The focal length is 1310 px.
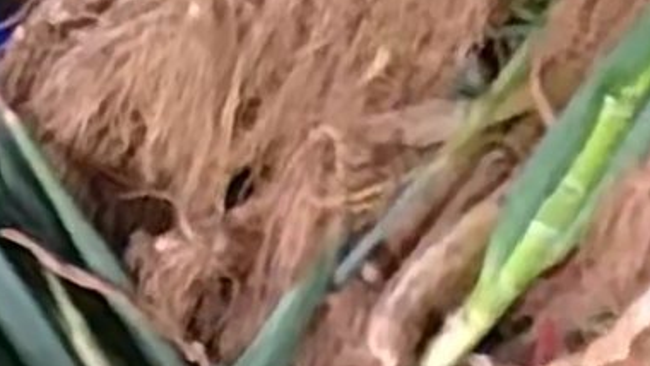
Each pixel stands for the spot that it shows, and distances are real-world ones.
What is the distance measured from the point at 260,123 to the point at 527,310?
22.4 centimetres

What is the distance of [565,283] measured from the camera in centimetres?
80.2

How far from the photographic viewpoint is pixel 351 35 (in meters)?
0.87

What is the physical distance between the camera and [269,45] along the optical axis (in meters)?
0.89

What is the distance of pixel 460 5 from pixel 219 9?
16.7 centimetres

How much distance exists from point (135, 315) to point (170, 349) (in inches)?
1.29

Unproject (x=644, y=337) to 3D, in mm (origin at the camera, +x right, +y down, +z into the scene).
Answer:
(174, 84, 736)

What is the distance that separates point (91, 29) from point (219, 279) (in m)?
0.26

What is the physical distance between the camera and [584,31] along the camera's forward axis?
31.96 inches

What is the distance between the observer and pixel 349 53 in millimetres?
879

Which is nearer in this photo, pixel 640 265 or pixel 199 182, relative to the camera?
pixel 640 265

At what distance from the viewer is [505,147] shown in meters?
0.87

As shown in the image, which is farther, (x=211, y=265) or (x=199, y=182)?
(x=199, y=182)

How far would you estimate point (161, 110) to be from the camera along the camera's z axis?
0.91 meters

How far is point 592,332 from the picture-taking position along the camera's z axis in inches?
30.90

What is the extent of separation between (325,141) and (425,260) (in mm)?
98

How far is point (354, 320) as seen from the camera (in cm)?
78.4

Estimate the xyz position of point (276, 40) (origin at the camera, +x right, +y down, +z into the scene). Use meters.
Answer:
(-0.033, -0.097, 0.888)

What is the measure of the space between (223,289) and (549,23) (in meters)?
0.27

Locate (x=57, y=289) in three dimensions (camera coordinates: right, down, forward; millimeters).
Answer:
(-168, 67, 814)
